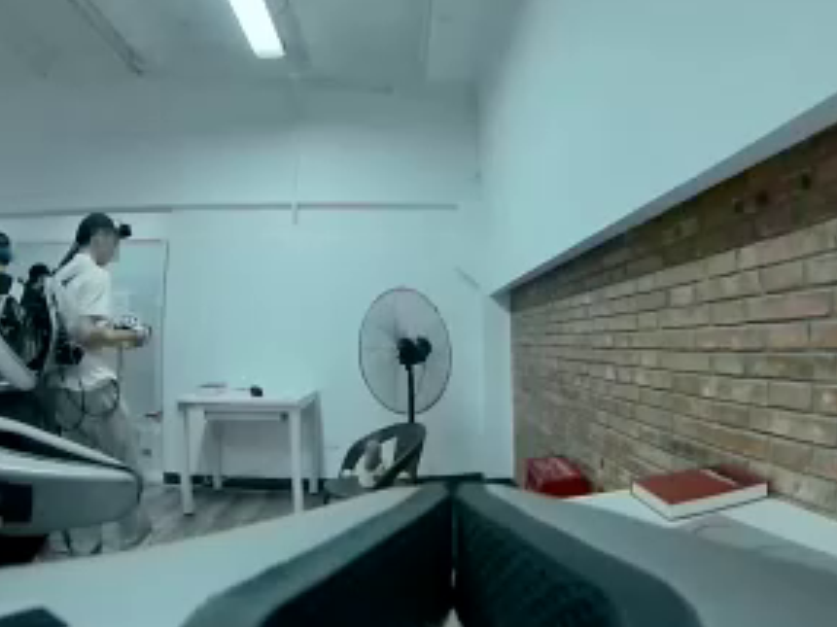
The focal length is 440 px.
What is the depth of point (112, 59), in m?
2.96
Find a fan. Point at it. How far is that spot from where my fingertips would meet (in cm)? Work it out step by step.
Where the fingertips would meet: at (437, 463), depth ≈ 10.7 cm
Fan: at (401, 333), depth ≈ 261.8 cm
Ahead = object depth - fingertip depth = 261.8 - 10.7 = 251.1 cm
Right of the fingertips ≈ -37.6 cm
Down from the fingertips ≈ 41.7 cm
Distance = √(ahead² + right² + down²) = √(251.1² + (-37.6)² + 41.7²) = 257.3 cm
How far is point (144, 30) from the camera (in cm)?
266.2
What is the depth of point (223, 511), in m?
2.34
